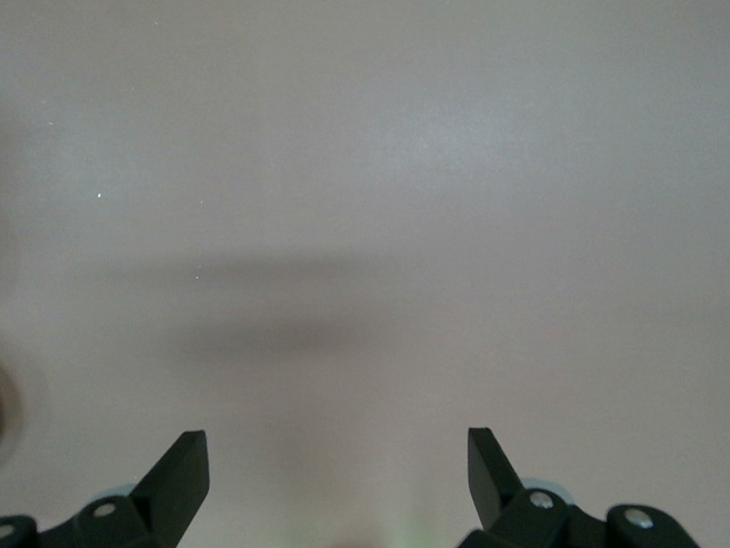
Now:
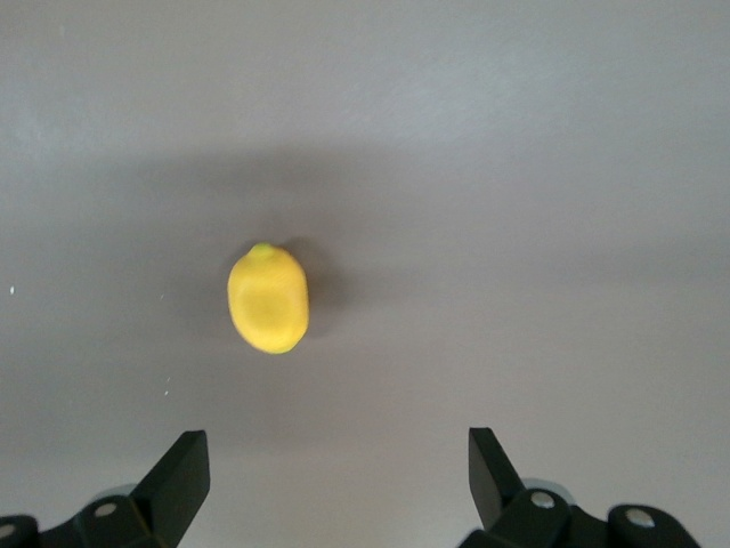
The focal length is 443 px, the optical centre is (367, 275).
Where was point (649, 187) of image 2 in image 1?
[539, 126]
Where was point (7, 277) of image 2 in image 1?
[98, 183]
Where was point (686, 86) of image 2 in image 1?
[556, 58]
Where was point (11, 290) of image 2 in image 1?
[100, 193]
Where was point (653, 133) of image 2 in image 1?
[538, 88]
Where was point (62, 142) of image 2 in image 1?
[148, 89]
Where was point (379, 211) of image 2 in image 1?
[356, 139]
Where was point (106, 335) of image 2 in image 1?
[161, 228]
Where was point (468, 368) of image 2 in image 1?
[419, 259]
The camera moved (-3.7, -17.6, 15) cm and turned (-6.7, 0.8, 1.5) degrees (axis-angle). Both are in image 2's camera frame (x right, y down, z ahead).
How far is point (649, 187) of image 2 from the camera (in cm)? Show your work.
In image 1: (539, 126)
Lens distortion: small
Corrected for the turn = (539, 126) rotated by (6.7, -0.8, -1.5) degrees = (535, 62)
Disparity in y = 62 − 187 = -125 px
Pixels from centre = 62 − 275 = -213 px
Depth = (focal length × move down − pixels from centre × move ahead) ÷ disparity = (443 × (-17.6) − (-213) × 15) ÷ (-125) = (-7796.8 − (-3195)) ÷ (-125) = -4601.8 ÷ (-125) = 36.8 cm
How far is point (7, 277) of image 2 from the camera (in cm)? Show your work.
In image 1: (98, 183)
Lens distortion: small
Corrected for the turn = (98, 183) rotated by (6.7, -0.8, -1.5) degrees = (78, 134)
Disparity in y = 134 − 277 = -143 px
Pixels from centre = 134 − 275 = -141 px
Depth = (focal length × move down − pixels from centre × move ahead) ÷ disparity = (443 × (-17.6) − (-141) × 15) ÷ (-143) = (-7796.8 − (-2115)) ÷ (-143) = -5681.8 ÷ (-143) = 39.7 cm
